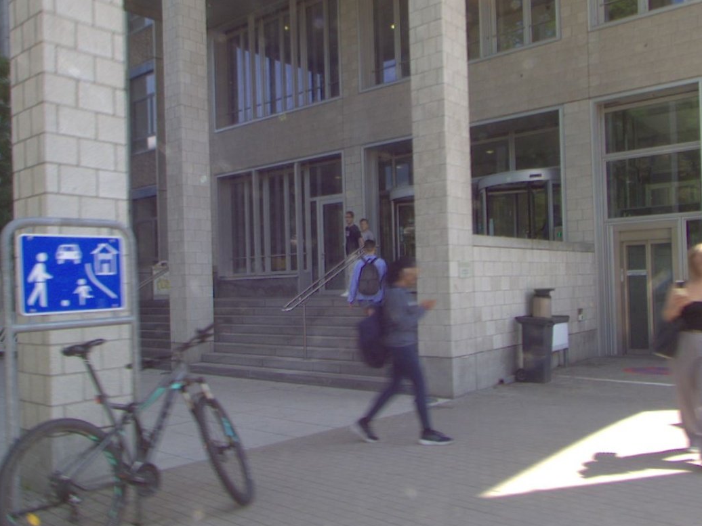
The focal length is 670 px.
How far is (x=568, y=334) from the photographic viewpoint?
448 inches

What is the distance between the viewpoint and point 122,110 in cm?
487

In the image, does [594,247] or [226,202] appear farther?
[226,202]

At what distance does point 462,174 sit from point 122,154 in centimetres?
522

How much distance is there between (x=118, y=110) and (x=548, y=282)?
8.08 m

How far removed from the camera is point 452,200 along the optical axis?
28.7 feet

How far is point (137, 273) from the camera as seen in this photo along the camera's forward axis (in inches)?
155

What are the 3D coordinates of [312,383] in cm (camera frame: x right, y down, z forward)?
(-59, 176, 1000)

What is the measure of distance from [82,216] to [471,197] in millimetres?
5805

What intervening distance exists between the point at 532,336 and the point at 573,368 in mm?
2044

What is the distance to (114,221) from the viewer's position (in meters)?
4.75

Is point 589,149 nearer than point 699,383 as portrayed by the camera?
No

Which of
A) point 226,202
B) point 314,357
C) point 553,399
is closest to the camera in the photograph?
point 553,399

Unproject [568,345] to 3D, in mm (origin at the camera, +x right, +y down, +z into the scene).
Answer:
(3574, 1317, 11320)

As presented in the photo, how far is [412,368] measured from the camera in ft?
18.8

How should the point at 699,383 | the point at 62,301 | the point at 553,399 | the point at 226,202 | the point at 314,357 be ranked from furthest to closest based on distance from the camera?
the point at 226,202
the point at 314,357
the point at 553,399
the point at 699,383
the point at 62,301

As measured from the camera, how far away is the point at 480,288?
30.4ft

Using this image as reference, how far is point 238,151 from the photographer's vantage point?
18959 mm

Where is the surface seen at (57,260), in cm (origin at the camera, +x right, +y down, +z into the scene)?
(-161, -1, 353)

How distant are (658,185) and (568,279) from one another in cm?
432

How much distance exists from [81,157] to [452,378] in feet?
18.3

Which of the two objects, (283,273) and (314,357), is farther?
(283,273)

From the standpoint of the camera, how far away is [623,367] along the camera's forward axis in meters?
11.4
